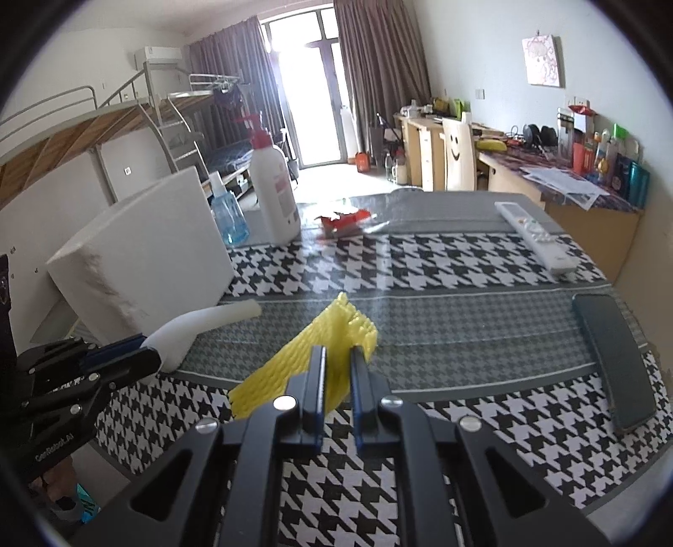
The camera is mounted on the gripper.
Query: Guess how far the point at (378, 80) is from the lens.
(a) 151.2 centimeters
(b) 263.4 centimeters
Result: (b)
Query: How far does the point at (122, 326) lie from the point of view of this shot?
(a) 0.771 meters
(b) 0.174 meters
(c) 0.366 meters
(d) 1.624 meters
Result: (b)
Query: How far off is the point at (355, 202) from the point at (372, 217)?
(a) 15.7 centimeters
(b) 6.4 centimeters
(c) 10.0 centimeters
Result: (c)
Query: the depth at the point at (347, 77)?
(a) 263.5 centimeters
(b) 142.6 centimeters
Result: (a)
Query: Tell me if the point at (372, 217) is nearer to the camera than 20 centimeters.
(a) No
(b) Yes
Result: (a)
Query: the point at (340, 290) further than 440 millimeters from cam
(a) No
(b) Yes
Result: (a)
